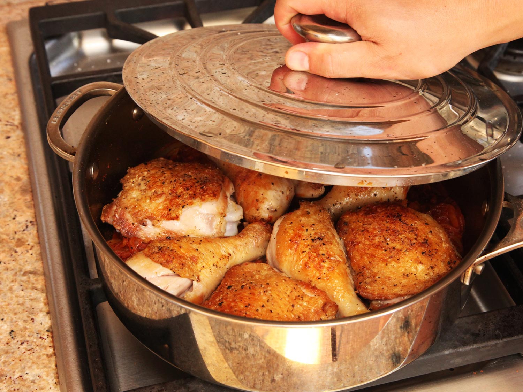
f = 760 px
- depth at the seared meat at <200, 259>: 54 centimetres
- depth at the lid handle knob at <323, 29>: 50 centimetres
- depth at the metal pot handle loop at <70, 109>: 57 centimetres
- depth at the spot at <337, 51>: 50 centimetres
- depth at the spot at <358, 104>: 51 centimetres
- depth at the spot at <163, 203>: 57 centimetres
